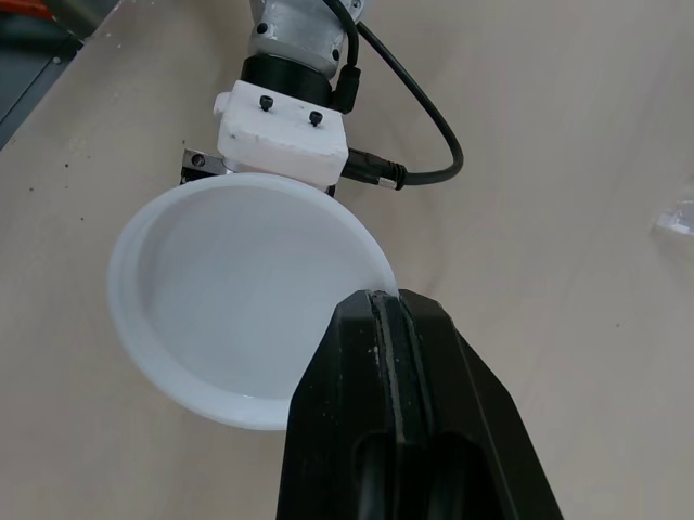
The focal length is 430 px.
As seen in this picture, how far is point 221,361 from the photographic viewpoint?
0.369 ft

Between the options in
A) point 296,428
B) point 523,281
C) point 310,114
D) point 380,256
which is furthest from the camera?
point 523,281

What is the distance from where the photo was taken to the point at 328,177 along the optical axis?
0.176m

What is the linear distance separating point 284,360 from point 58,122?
21.7cm

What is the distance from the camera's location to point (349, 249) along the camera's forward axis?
3.90 inches

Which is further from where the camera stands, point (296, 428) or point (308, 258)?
point (308, 258)

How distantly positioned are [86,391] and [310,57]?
212 mm

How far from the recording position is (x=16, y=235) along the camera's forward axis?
22.5 cm

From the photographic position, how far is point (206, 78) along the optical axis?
0.853 ft

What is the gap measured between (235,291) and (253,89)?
0.358 ft

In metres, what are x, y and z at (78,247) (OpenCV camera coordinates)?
(-0.151, -0.009, 0.234)

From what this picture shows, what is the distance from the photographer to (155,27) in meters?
0.253

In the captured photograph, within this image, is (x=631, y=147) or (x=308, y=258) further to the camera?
(x=631, y=147)

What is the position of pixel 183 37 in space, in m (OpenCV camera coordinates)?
(-0.102, -0.139, 0.257)

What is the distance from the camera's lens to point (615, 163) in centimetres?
37.1

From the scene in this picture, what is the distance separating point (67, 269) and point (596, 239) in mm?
392

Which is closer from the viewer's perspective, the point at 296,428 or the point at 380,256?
the point at 296,428

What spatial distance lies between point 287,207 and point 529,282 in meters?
0.284

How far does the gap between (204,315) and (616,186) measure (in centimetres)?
38.7

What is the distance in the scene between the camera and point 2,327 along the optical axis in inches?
8.68

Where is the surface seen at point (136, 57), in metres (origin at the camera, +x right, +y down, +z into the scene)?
(-0.127, -0.123, 0.249)

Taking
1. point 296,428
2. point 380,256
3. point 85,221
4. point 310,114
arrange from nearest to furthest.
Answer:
point 296,428 → point 380,256 → point 310,114 → point 85,221

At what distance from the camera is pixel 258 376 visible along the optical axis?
11.5 cm
